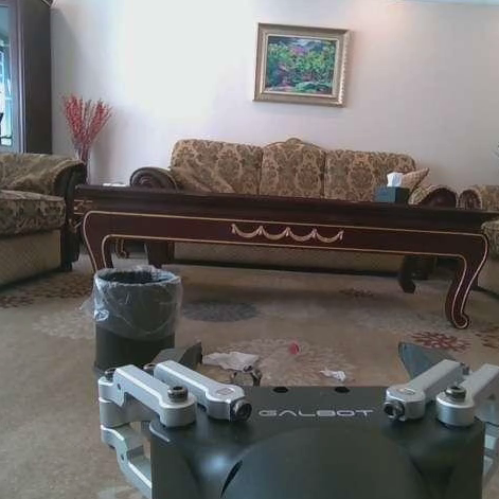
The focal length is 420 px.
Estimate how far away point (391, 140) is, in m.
3.686
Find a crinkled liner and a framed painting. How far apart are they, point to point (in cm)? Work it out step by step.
Crinkled liner: at (134, 304), depth ≈ 106.0 cm
Framed painting: at (301, 66), depth ≈ 359.5 cm
Gap across the image ≈ 185.4 cm
Depth gap = 359.5 - 106.0 = 253.5 cm
Distance = sqrt(gap across the image^2 + depth gap^2) = sqrt(185.4^2 + 253.5^2) = 314.1 cm
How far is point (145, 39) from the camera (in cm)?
356.3
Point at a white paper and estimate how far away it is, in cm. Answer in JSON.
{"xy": [235, 360], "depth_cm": 123.6}
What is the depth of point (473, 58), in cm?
360.0
